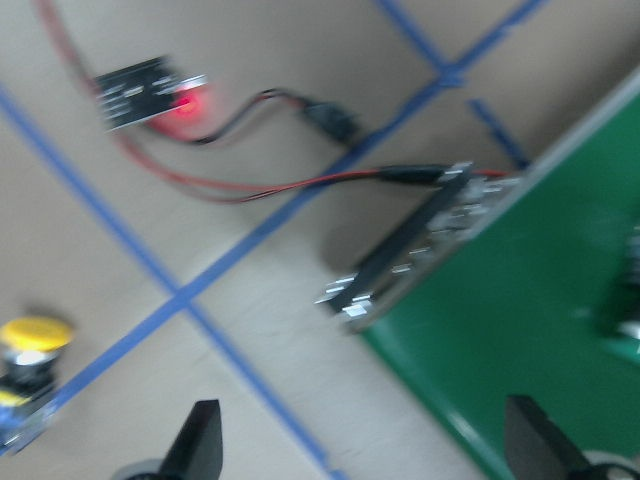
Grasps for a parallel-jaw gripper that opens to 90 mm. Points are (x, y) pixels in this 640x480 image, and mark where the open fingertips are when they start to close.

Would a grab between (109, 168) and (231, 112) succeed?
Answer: No

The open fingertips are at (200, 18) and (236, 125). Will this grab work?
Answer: No

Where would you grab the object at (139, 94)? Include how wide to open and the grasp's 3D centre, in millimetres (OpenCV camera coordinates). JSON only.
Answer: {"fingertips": [[136, 52], [170, 135]], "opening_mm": 58, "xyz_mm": [-110, -96, 302]}

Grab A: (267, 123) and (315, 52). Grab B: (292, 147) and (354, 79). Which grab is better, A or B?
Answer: B

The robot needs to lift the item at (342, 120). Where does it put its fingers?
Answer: [[308, 144], [350, 93]]

